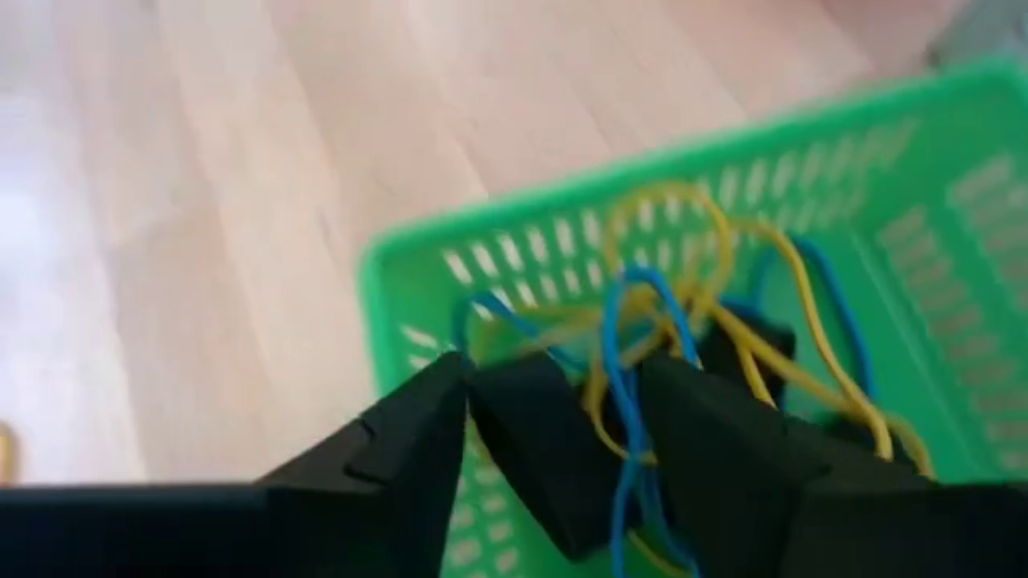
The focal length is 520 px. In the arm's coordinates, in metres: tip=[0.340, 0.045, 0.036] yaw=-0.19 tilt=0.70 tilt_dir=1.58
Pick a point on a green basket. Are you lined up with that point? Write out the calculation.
Green basket: pixel (887, 174)
Going straight down, the gripper lands at: (566, 382)
Gap right in the picture ≈ 0.084 m
Gap up in the picture ≈ 0.054 m
Picture right, in the arm's axes = (cos(yaw), sin(yaw)) = (cos(-0.19), sin(-0.19)) = (0.982, -0.189)
Picture up, in the arm's axes = (-sin(yaw), cos(yaw)) = (0.189, 0.982)
Move = gap right × picture right + gap up × picture up = 0.084 × (0.982, -0.189) + 0.054 × (0.189, 0.982) = (0.093, 0.037) m
Goal = tip + move = (0.340, 0.045) + (0.093, 0.037) = (0.433, 0.082) m
Distance to move = √(0.093² + 0.037²) = 0.100 m
Lined up (within 0.02 m)? 0.100 ≥ 0.02, so no
